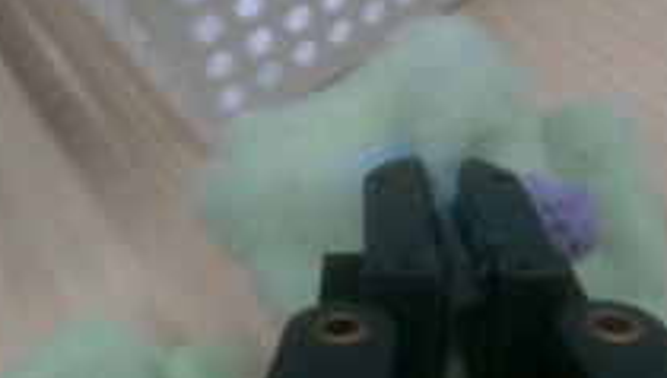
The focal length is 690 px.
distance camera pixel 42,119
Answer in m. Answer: It's roughly 0.273 metres from the lens.
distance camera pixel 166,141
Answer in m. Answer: It's roughly 0.256 metres from the lens.
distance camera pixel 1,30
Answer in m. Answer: It's roughly 0.310 metres from the lens.
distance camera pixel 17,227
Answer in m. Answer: It's roughly 0.244 metres from the lens.
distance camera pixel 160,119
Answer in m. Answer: It's roughly 0.263 metres from the lens.
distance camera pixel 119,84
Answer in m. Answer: It's roughly 0.277 metres from the lens.
